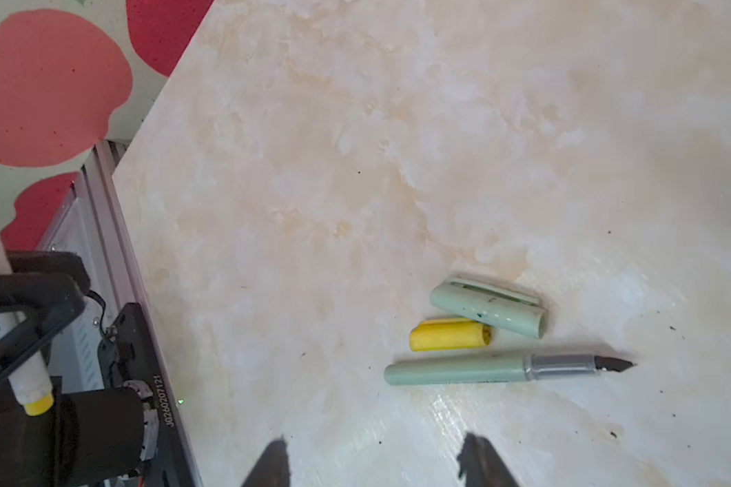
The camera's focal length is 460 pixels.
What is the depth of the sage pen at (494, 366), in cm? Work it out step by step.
Actual size ≈ 12.1 cm
Edges: (384, 370), (633, 363)
Apparent size = √((633 − 384)² + (370 − 363)²) = 249 px
Distance from the camera = focal length × actual size / apparent size = 460 × 12.1 / 249 = 22.4 cm
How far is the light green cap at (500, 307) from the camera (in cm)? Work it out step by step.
Actual size ≈ 5.5 cm
Edges: (436, 287), (544, 321)
Apparent size = √((544 − 436)² + (321 − 287)²) = 113 px
Distance from the camera = focal length × actual size / apparent size = 460 × 5.5 / 113 = 22.4 cm
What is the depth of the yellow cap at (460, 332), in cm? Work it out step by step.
Actual size ≈ 4.2 cm
Edges: (410, 336), (489, 330)
Apparent size = √((489 − 410)² + (336 − 330)²) = 79 px
Distance from the camera = focal length × actual size / apparent size = 460 × 4.2 / 79 = 24.5 cm
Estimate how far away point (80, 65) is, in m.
0.483
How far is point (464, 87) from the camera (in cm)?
26.6
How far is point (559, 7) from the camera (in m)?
0.240
